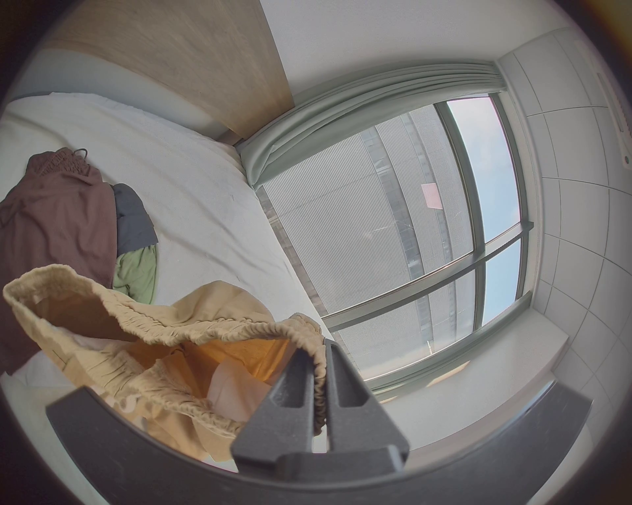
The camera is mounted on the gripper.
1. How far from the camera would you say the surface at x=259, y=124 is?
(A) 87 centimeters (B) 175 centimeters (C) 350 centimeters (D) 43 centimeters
A
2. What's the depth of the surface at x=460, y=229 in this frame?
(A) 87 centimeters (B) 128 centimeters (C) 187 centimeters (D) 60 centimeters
B
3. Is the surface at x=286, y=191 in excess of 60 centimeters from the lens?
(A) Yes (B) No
A
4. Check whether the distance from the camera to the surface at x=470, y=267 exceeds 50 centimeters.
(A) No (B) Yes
B
